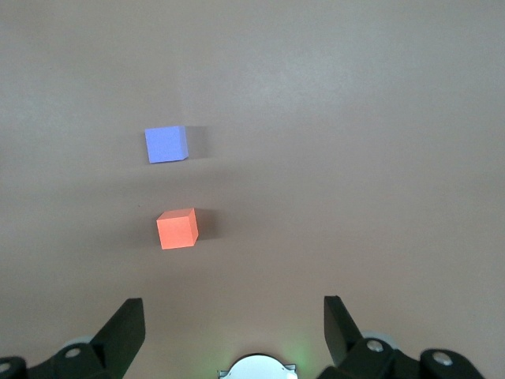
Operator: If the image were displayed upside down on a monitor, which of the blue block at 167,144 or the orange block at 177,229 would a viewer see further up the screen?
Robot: The orange block.
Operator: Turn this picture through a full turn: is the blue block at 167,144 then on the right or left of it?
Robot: Left.
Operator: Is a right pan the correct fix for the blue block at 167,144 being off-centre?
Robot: No.
